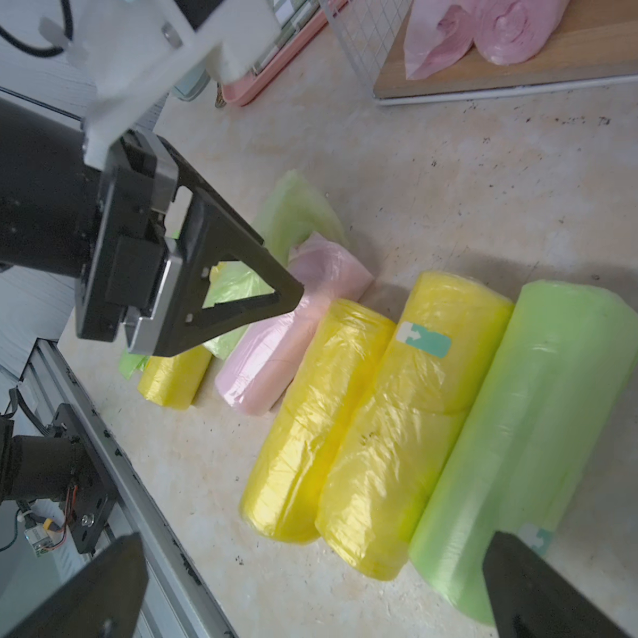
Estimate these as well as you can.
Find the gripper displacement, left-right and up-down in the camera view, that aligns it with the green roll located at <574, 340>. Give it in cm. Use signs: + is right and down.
(9.5, -2.7)
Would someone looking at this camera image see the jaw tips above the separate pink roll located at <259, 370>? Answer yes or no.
no
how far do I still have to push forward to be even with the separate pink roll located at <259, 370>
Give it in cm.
14.2
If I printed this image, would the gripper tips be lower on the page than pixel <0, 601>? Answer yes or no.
no
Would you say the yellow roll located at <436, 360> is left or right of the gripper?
right
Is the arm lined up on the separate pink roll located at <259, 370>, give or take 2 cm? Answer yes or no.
no
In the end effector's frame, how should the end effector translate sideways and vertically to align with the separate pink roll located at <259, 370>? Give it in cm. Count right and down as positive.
(-4.1, 3.7)
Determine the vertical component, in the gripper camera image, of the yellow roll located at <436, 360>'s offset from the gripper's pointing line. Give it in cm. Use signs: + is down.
-0.7
